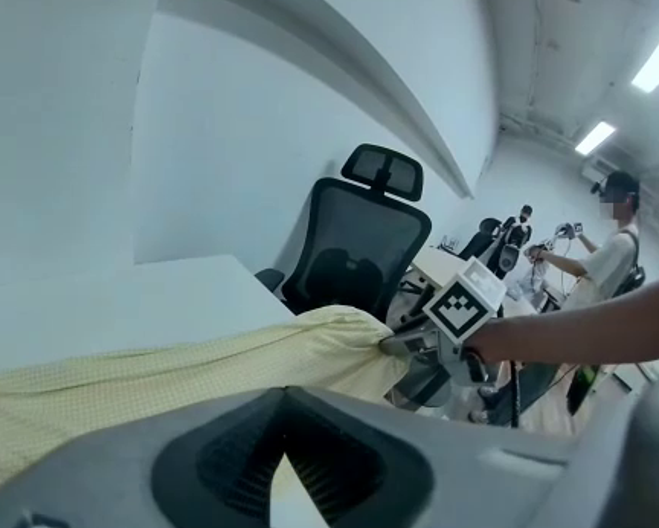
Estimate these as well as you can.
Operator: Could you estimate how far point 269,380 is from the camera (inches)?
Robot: 10.5 in.
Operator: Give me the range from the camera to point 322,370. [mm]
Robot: 312 mm.
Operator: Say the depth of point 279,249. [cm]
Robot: 100.2 cm.
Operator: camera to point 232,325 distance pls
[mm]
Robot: 344 mm.
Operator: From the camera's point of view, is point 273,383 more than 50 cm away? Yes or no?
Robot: No.
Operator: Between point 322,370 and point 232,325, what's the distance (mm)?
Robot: 161 mm.
